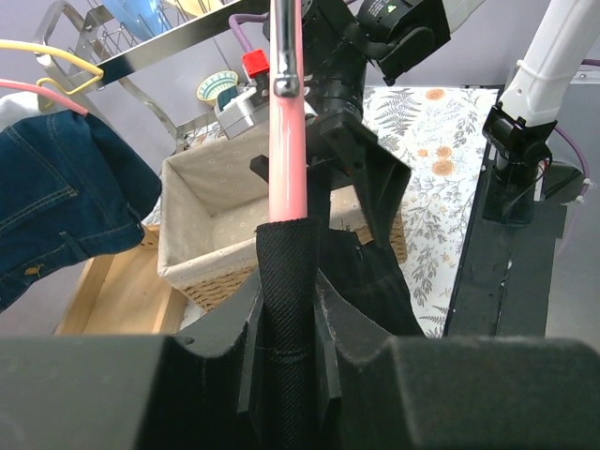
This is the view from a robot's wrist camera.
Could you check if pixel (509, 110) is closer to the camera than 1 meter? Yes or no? Yes
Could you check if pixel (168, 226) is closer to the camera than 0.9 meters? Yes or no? Yes
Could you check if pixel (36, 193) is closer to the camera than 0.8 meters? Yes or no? Yes
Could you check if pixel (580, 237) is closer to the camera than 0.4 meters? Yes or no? No
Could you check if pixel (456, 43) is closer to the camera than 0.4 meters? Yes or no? No
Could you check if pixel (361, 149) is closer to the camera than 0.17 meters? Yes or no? No
